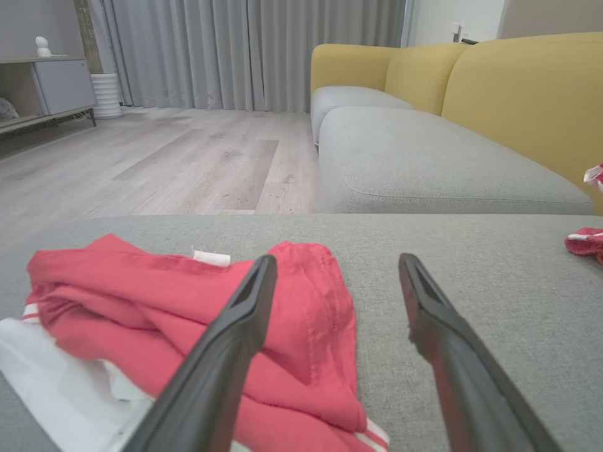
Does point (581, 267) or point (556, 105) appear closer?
point (581, 267)

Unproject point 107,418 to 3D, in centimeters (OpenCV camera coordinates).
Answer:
(-10.8, 10.8, 17.4)

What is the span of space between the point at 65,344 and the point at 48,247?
0.669 feet

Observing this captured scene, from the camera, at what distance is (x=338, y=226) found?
353 millimetres

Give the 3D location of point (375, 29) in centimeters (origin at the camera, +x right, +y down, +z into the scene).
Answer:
(75.1, -198.2, 307.0)

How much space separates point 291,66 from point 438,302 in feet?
11.74

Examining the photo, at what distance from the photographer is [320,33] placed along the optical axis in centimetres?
310.5

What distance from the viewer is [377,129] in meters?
0.91

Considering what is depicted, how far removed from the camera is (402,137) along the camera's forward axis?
80.4cm

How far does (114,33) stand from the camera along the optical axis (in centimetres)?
313.8

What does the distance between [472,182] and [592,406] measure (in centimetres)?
49.3

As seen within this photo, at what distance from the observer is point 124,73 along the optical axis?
329.0 centimetres

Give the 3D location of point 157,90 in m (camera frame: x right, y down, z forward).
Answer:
(-1.465, -1.400, 3.364)

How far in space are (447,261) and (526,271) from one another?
7.3 centimetres

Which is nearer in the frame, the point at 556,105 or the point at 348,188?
the point at 348,188

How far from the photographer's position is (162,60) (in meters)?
3.24

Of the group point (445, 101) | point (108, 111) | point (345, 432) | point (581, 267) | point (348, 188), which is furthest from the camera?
point (108, 111)

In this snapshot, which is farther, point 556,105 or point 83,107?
point 83,107

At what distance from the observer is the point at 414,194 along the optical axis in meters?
0.56

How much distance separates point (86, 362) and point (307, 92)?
3.50m

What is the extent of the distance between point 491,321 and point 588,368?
0.207 ft

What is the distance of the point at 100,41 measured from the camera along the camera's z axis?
304.6 centimetres

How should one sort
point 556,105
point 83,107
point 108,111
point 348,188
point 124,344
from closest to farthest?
1. point 124,344
2. point 348,188
3. point 556,105
4. point 83,107
5. point 108,111
